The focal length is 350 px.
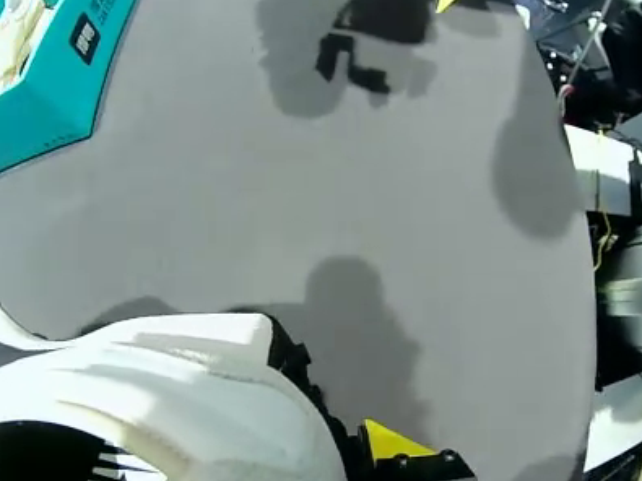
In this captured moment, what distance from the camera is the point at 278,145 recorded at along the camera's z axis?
34.3 centimetres

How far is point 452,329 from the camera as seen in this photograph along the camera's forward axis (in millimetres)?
317

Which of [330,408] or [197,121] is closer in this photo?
[330,408]

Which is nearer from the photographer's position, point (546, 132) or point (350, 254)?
point (350, 254)

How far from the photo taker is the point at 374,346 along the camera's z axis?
12.21 inches

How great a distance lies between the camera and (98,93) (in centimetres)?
34.1

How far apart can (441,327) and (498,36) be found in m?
0.430

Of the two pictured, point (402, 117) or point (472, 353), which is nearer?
point (472, 353)

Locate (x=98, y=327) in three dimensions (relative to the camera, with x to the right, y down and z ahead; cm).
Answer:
(-23.7, 8.0, 29.9)

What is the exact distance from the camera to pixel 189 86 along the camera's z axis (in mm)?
354

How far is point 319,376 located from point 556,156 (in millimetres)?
396

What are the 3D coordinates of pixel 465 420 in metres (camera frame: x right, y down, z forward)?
(0.150, 0.183, 0.299)

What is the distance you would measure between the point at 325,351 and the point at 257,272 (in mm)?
98

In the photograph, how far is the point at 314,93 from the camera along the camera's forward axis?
0.357m

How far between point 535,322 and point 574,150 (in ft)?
1.775

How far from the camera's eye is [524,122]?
37.0cm

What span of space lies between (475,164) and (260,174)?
0.230 metres

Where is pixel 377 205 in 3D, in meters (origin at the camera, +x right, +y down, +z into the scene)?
(0.055, -0.035, 0.336)

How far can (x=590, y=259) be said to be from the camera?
0.341m

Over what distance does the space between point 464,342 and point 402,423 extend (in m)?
0.104

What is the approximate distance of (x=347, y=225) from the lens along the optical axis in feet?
1.086
